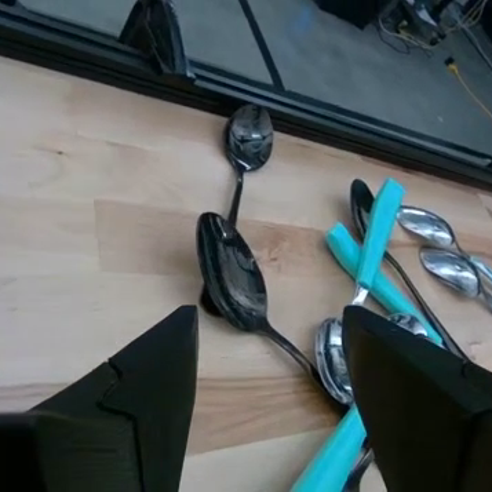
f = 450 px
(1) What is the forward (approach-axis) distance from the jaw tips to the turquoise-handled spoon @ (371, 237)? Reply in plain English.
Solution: Approx. 201 mm.
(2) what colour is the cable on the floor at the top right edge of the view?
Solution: The cable there is yellow.
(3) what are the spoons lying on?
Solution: a wooden tabletop
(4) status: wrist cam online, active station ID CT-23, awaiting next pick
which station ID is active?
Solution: CT-23
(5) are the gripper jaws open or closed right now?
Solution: The gripper jaws are open.
